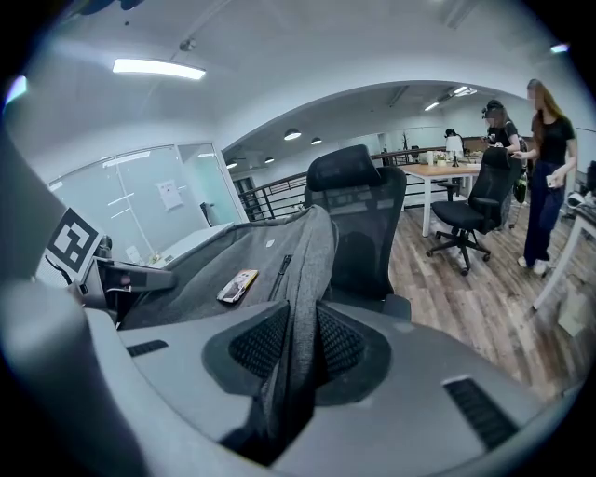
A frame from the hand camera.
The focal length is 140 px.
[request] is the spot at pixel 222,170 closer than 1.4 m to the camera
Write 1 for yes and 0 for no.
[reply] 0
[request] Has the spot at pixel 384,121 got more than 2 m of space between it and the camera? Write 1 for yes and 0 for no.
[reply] 1
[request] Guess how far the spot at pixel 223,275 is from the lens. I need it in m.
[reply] 0.21 m
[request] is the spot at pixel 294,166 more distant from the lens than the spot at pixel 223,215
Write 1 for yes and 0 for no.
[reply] 1
